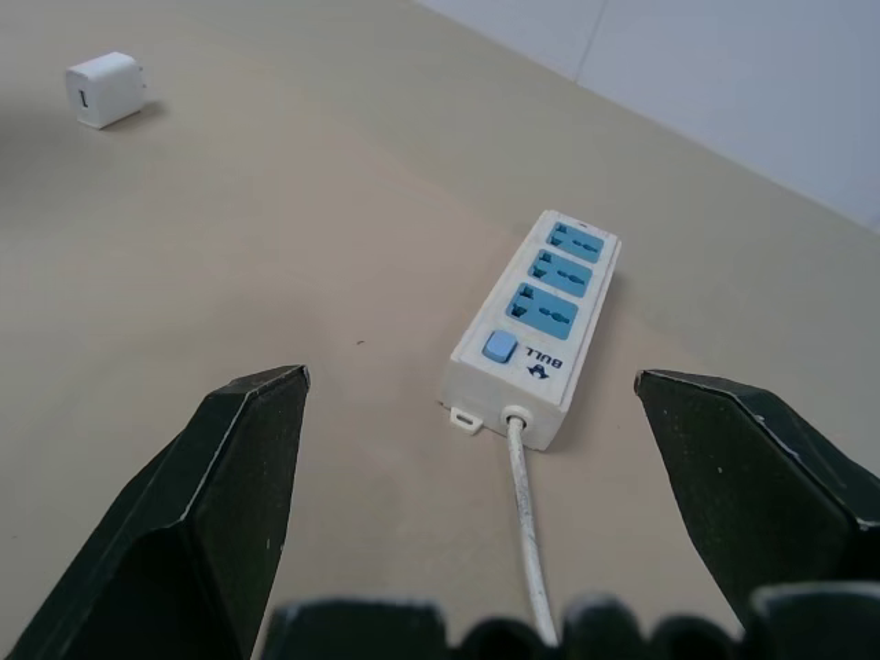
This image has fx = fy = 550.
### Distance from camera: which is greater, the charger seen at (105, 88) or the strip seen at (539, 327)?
From the camera's viewpoint, the farther of the charger seen at (105, 88) and the strip seen at (539, 327) is the charger.

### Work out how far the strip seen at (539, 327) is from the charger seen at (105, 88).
The charger seen at (105, 88) lies at a distance from the strip seen at (539, 327) of about 31.8 centimetres.

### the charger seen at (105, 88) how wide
The span of the charger seen at (105, 88) from edge to edge is 4.8 centimetres.

